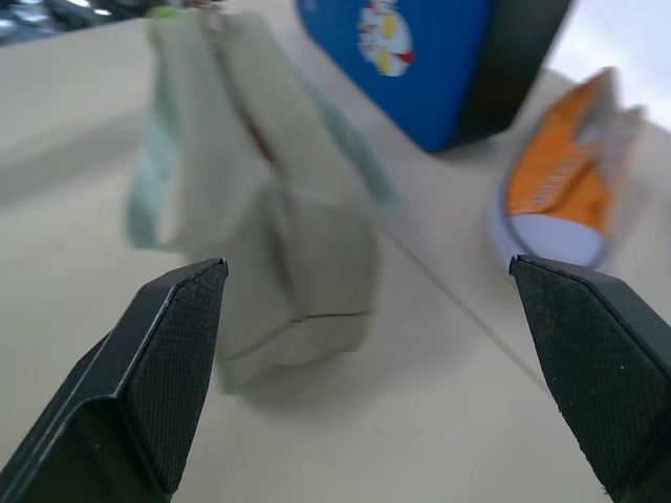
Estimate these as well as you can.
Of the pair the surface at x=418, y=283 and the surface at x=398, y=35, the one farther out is the surface at x=398, y=35.
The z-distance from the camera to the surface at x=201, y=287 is 9 cm.
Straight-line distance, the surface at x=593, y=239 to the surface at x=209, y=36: 30 cm.
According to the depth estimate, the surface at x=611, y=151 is 36 cm from the camera.
